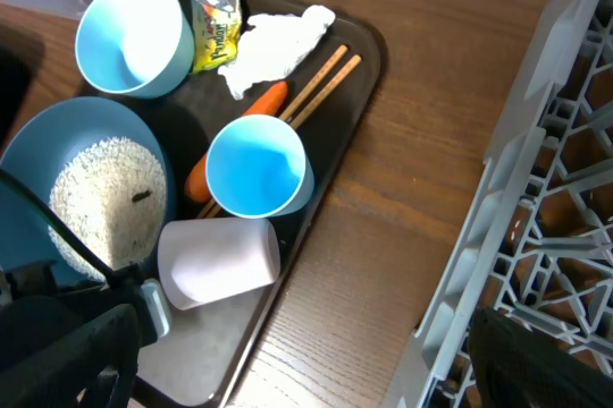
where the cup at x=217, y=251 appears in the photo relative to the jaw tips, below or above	above
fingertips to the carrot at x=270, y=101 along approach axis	27.6 cm
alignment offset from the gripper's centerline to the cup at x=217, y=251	left 7.2 cm, down 8.3 cm
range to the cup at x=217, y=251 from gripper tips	20.5 cm
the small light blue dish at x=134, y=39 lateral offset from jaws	left 18.8 cm
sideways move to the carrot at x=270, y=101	left 3.7 cm
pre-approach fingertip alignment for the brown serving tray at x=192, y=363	left 11.1 cm, down 21.1 cm
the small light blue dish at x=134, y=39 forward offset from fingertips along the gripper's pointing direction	35.4 cm
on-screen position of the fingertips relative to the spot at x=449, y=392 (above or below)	above
